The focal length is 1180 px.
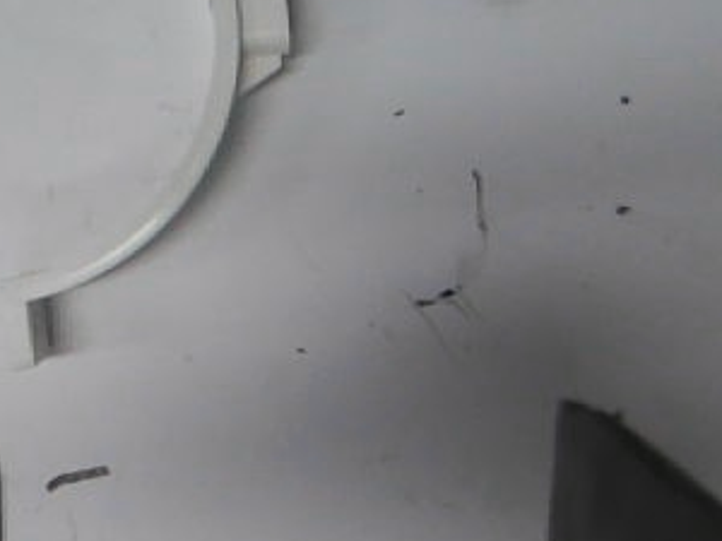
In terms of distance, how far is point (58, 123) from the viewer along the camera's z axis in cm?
28.6

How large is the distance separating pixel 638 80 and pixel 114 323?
14.4 cm

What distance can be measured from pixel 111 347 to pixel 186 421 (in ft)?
0.085

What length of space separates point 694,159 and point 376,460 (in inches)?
4.30

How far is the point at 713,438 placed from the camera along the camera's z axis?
307 millimetres

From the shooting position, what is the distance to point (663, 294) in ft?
0.999

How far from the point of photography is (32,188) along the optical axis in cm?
28.6

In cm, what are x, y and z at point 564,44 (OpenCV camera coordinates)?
(5.1, -5.7, 29.9)

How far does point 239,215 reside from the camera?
292 mm

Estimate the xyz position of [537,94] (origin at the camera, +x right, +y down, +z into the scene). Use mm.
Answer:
(44, -44, 299)

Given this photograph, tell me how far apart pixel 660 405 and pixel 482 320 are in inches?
1.93

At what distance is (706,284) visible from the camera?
12.04 inches

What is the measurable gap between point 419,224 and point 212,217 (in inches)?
2.03

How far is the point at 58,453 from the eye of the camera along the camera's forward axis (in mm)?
289

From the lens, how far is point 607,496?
0.340 feet

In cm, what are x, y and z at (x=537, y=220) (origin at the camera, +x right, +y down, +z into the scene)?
(4.4, -1.3, 30.0)

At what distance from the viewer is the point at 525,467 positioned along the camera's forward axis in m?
0.302

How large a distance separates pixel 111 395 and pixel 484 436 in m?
0.093
